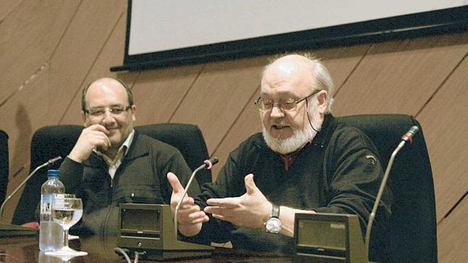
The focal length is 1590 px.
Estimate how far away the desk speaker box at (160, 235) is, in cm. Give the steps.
Edge pixels: (116, 244), (214, 248)
Real size across the line of sight ≈ 20.3 cm
Apparent size = sqrt((214 - 116)^2 + (248 - 244)^2) = 98 px
Distance = focal length * real size / apparent size = 1590 * 20.3 / 98 = 329.4 cm
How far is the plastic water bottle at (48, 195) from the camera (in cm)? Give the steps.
Edge pixels: (52, 169), (50, 251)
Real size across the line of sight ≈ 17.6 cm
Apparent size = sqrt((52 - 50)^2 + (251 - 169)^2) = 82 px
Distance = focal length * real size / apparent size = 1590 * 17.6 / 82 = 341.3 cm
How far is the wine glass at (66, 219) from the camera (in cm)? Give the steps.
Edge pixels: (65, 193), (65, 256)
Real size across the line of sight ≈ 13.3 cm
Apparent size = 256 - 193 = 63 px
Distance = focal length * real size / apparent size = 1590 * 13.3 / 63 = 335.7 cm
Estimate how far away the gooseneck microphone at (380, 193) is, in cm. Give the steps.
Edge pixels: (415, 125), (365, 244)
Real size across the line of sight ≈ 25.4 cm
Apparent size = sqrt((415 - 365)^2 + (244 - 125)^2) = 129 px
Distance = focal length * real size / apparent size = 1590 * 25.4 / 129 = 313.1 cm
